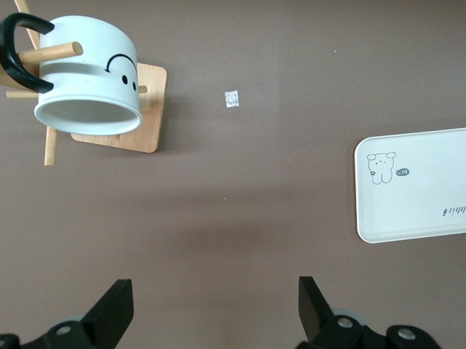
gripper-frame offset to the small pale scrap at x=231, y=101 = Right: 3mm; up: 175mm; forward: 394mm
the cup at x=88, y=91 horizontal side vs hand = Left
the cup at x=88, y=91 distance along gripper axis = 90mm
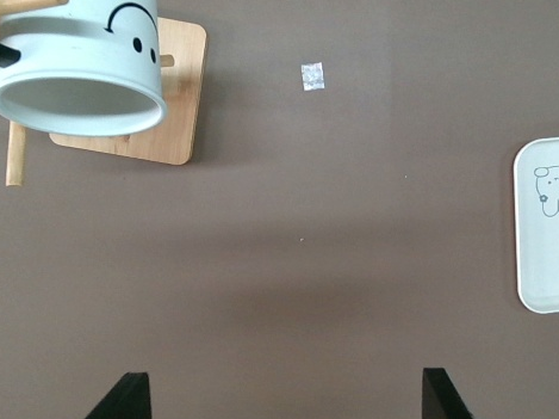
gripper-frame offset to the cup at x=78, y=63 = Left: 117mm; up: 130mm; forward: 90mm
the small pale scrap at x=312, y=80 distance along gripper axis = 394mm
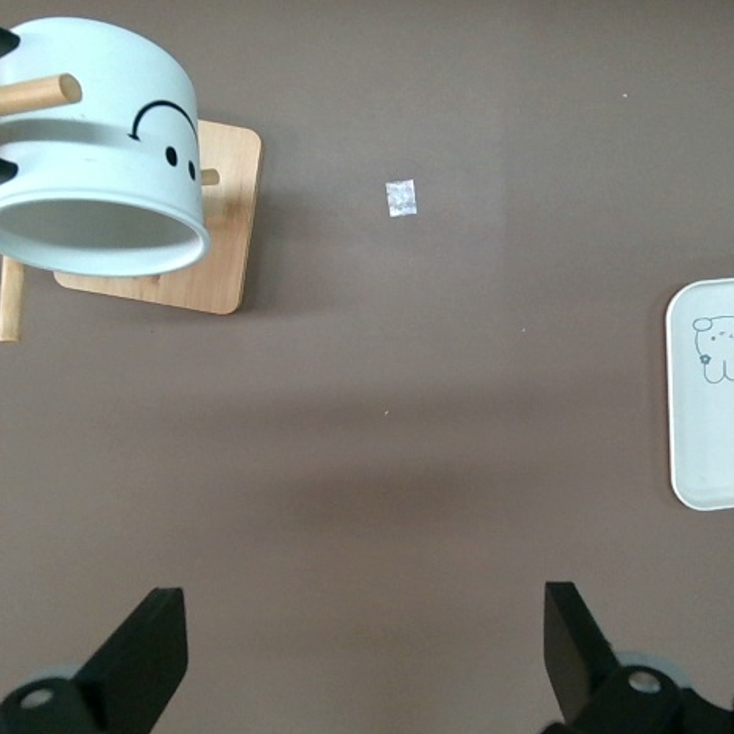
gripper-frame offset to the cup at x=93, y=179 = Left: 116mm; up: 131mm; forward: 90mm
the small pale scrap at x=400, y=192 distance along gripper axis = 394mm
